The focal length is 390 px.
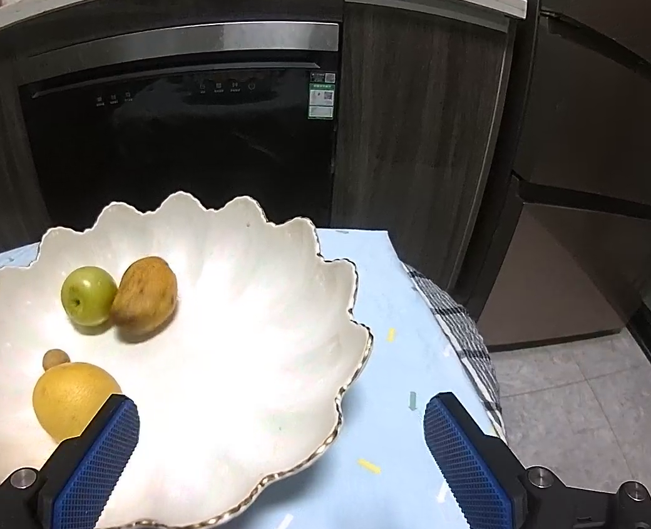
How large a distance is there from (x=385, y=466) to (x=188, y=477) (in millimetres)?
120

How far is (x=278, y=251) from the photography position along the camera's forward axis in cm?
30.9

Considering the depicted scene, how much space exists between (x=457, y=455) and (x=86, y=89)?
731mm

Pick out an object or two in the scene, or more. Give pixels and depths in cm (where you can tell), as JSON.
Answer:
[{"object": "green apple", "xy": [89, 295], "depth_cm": 25.3}, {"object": "white scalloped bowl", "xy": [275, 334], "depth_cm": 28.5}, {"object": "checked cloth", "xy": [454, 334], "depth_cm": 31.3}, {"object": "small brown longan", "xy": [56, 359]}, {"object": "brown kiwi", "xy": [145, 295], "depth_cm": 26.6}, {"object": "lemon", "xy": [73, 398], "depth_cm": 16.9}]

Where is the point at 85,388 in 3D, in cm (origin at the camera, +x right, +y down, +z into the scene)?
(-13.2, 6.8, 17.6)

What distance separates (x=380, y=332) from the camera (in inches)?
11.93

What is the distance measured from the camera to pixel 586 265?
0.794 meters

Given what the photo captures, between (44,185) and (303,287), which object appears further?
(44,185)

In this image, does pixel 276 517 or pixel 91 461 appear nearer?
pixel 91 461

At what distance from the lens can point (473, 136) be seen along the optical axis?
0.708 m

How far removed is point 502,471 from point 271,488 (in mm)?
169

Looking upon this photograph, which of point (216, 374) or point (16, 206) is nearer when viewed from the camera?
point (216, 374)

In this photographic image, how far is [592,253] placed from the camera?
774 millimetres

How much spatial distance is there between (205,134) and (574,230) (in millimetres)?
783

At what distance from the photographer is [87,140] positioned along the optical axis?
0.592 m

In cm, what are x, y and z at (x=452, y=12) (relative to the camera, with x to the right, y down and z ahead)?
(23.6, -44.4, 55.0)

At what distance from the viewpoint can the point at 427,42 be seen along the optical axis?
23.14 inches

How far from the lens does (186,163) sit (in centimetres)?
66.2
